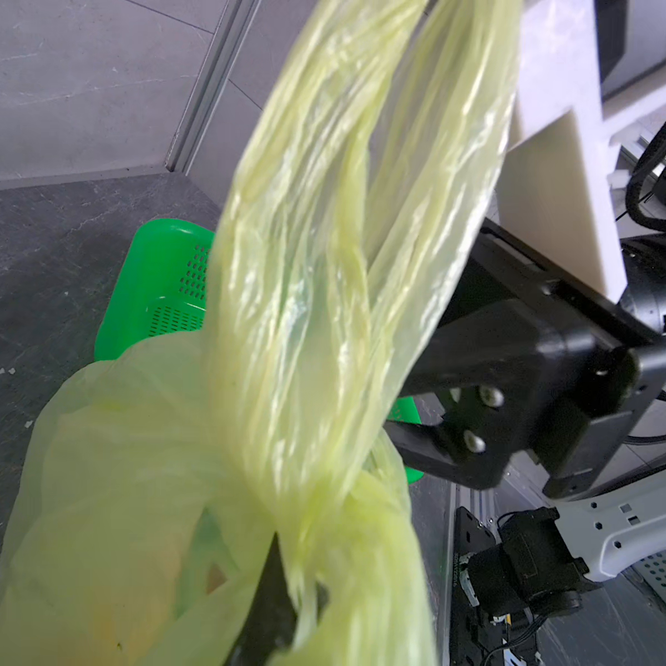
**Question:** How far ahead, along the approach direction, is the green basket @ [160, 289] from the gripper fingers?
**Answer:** ~14.8in

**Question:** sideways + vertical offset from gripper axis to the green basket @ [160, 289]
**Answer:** 7.2in to the left, 3.7in down

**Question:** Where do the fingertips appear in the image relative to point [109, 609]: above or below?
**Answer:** above

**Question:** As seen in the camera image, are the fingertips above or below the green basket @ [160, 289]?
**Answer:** below

